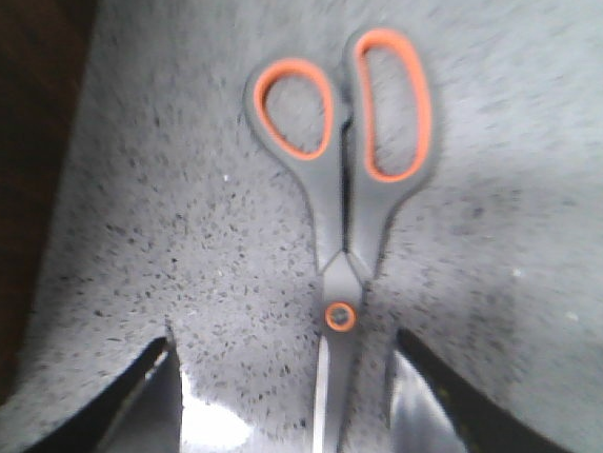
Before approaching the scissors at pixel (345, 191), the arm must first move 27mm right and 12mm up.
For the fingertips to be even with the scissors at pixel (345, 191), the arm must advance 104mm.
